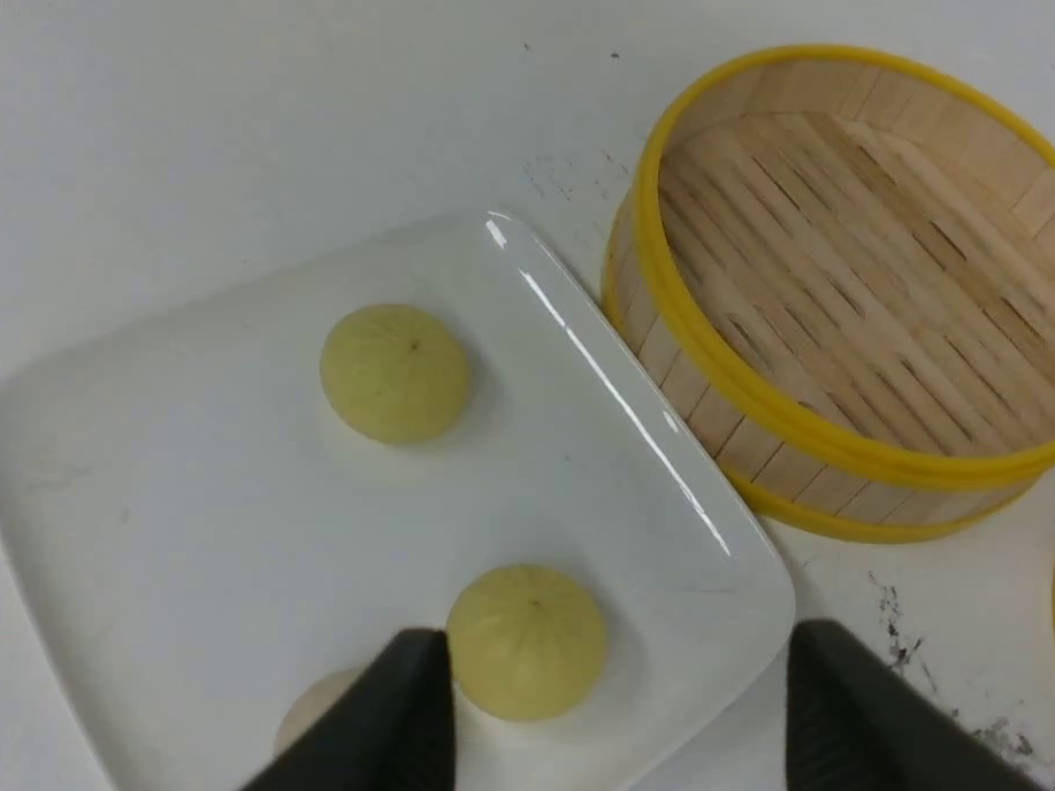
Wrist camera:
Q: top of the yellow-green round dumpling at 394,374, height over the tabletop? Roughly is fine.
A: 0.04 metres.
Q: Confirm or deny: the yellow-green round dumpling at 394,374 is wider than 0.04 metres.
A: Yep.
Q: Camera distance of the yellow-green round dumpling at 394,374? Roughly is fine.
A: 0.38 metres.
